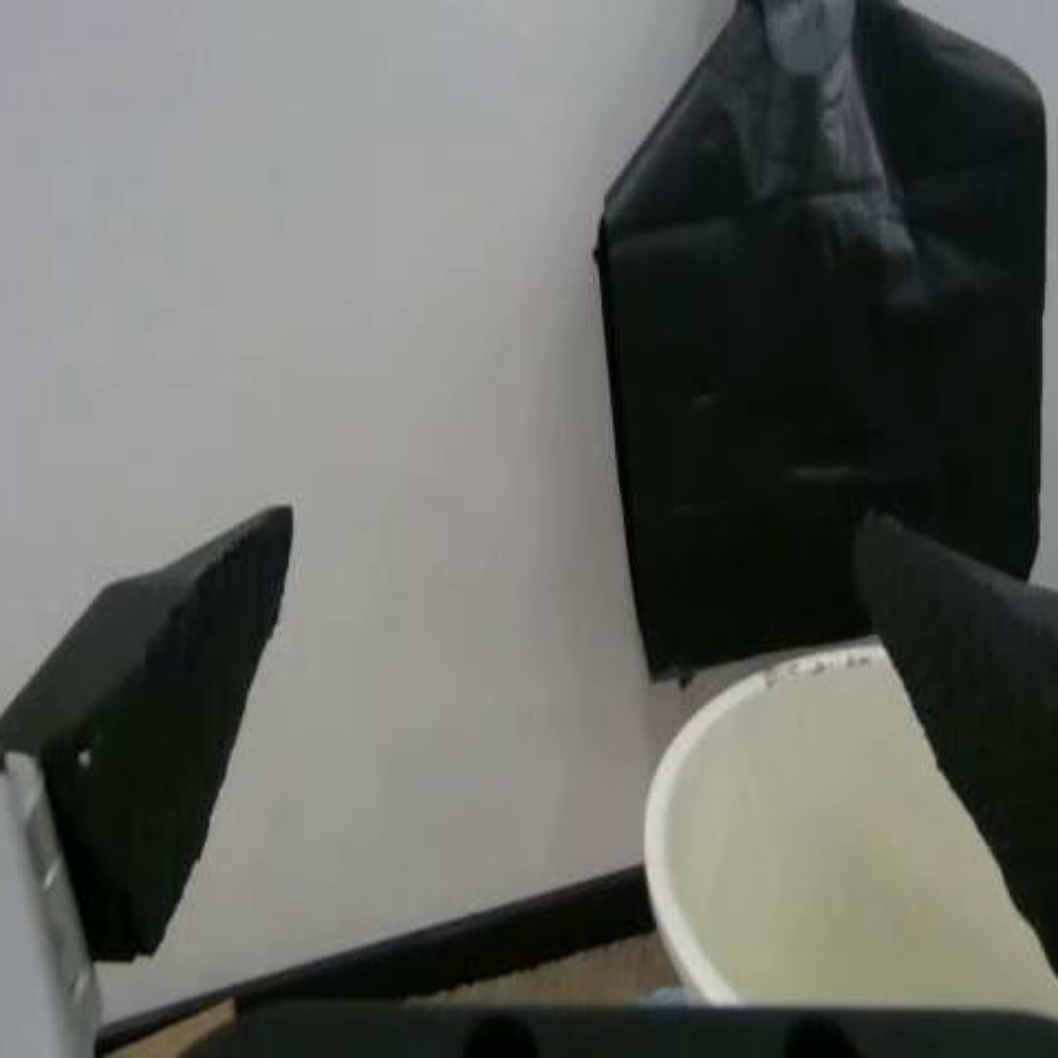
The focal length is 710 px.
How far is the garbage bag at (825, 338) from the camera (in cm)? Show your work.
Actual span: about 30.6 cm
Edges: (607, 338), (1041, 338)
Span in pixels = 1041 - 607 = 434 px
Distance from the camera = focal length * actual span / span in pixels = 710 * 30.6 / 434 = 50.1 cm
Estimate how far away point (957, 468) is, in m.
0.524
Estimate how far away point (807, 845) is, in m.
0.415
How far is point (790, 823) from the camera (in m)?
0.411
